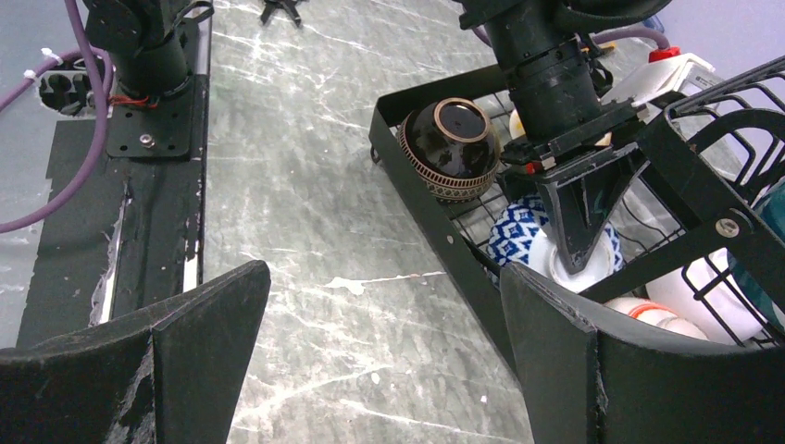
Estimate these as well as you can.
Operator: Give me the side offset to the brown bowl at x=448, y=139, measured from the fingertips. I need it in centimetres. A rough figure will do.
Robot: 5 centimetres to the right or so.
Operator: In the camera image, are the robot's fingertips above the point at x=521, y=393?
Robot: Yes.
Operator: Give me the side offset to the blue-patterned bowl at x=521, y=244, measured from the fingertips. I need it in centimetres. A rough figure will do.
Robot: 10 centimetres to the right or so.
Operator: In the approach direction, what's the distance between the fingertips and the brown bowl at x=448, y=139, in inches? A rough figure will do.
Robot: The brown bowl at x=448, y=139: 8 inches.
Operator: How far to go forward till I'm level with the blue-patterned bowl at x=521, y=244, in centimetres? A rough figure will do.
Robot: The blue-patterned bowl at x=521, y=244 is 11 centimetres ahead.
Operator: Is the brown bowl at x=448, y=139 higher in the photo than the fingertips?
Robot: Yes.
